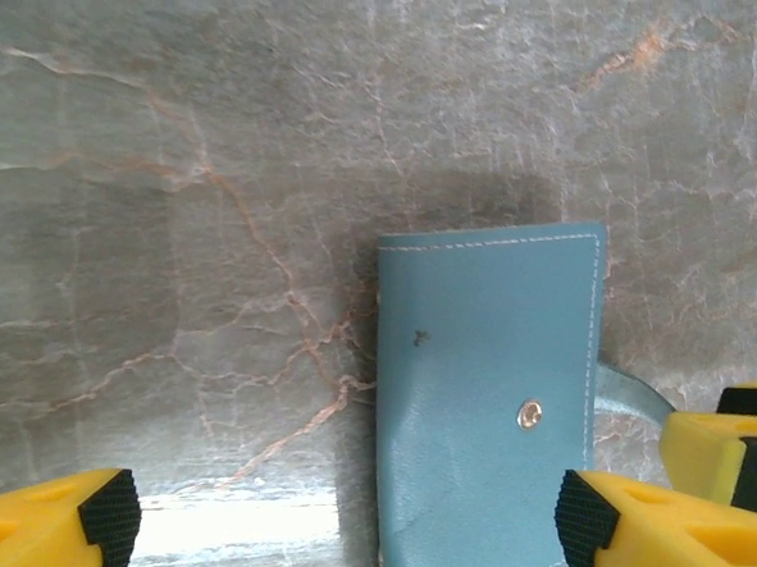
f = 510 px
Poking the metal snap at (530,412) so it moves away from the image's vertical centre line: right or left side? Left.
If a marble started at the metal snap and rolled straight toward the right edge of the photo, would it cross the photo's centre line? No.
